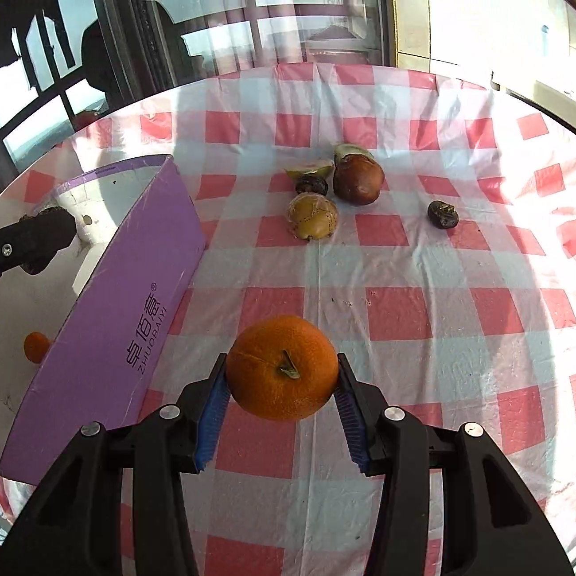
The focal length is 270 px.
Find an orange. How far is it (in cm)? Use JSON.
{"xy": [281, 364], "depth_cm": 9.1}
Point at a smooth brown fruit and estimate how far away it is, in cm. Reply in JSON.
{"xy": [357, 174], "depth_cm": 28.0}
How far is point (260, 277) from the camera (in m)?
0.27
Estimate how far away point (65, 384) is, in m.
0.12
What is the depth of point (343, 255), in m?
0.27
